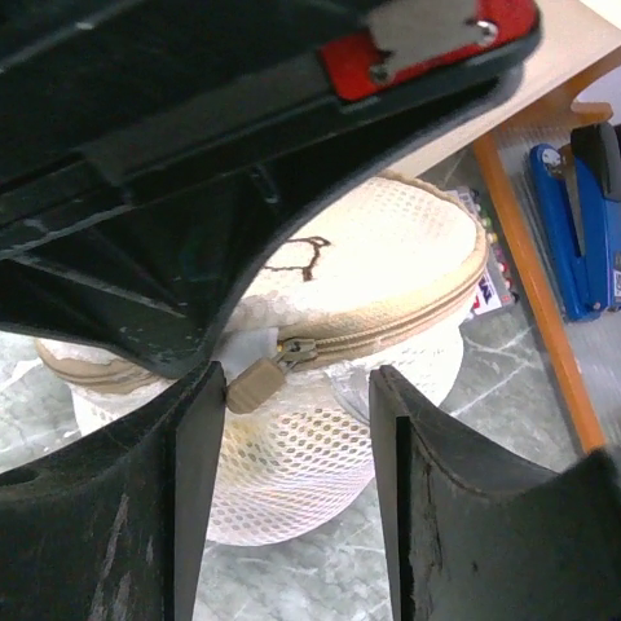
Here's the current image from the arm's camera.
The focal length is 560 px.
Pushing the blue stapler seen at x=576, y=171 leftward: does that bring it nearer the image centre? Yes.
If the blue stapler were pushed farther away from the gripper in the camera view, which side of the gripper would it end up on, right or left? Right.
